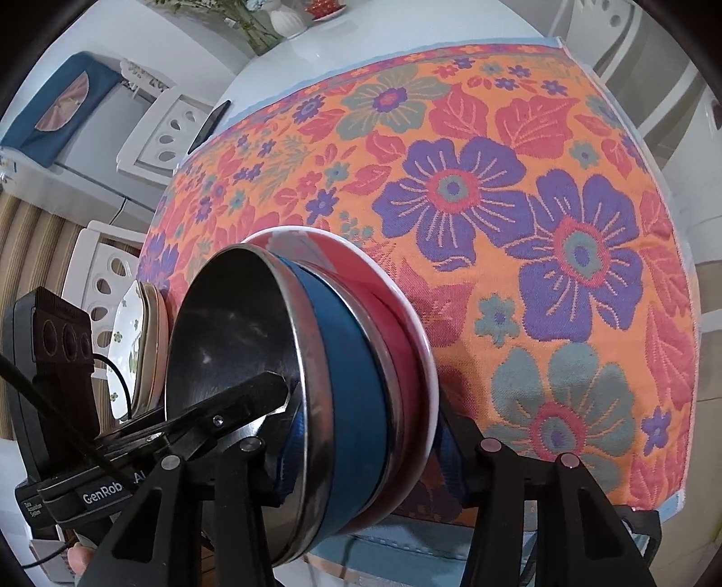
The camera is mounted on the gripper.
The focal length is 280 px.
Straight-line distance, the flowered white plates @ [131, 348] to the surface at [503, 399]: 46.7 centimeters.
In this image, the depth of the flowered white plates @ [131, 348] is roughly 31.5 centimeters.
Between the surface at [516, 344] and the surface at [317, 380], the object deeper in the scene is the surface at [516, 344].
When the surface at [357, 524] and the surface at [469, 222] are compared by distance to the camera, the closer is the surface at [357, 524].
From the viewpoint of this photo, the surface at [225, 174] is 31.8 centimeters away.
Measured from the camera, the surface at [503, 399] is 13.3 centimeters away.
